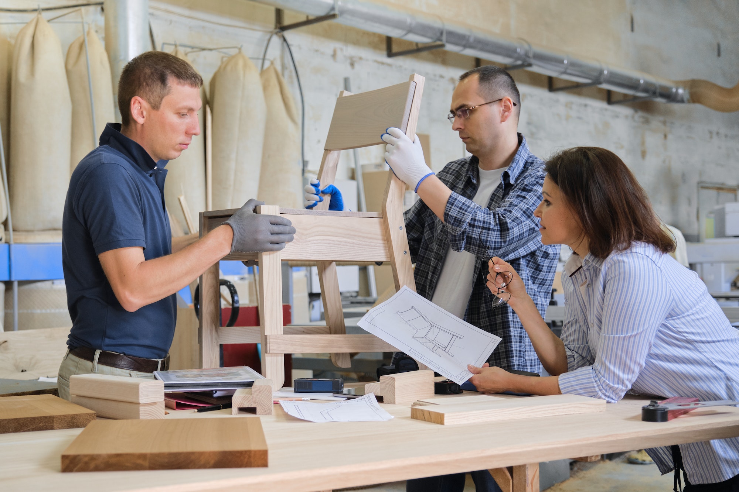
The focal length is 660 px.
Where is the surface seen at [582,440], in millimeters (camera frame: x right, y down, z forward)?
(342, 313, 1062)

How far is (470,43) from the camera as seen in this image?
588 centimetres

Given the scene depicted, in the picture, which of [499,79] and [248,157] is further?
[248,157]

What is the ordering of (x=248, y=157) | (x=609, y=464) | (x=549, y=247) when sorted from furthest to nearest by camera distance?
(x=248, y=157) > (x=609, y=464) > (x=549, y=247)

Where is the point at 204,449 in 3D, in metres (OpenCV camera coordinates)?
(-0.22, 0.27, 0.88)

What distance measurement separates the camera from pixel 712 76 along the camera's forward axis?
9.61 meters

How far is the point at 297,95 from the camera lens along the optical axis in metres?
5.64

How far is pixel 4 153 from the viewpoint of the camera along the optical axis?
3.91 m

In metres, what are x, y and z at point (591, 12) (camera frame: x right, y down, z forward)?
(2.67, -2.82, 8.01)

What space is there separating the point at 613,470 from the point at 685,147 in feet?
22.7

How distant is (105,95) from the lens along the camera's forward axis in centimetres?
400

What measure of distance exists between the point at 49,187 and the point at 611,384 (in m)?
3.42

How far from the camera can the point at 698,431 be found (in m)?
1.18

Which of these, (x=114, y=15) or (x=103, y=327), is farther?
(x=114, y=15)

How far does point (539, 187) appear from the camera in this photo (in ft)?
6.09

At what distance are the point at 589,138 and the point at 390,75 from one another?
10.2ft

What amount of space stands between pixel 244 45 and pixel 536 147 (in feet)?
11.7

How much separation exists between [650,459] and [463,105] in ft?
9.32

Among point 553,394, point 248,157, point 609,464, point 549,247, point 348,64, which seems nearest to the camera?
point 553,394

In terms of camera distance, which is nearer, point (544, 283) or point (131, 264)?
point (131, 264)

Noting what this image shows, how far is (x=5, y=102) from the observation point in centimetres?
396

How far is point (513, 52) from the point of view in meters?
6.22

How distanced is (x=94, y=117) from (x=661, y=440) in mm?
3652
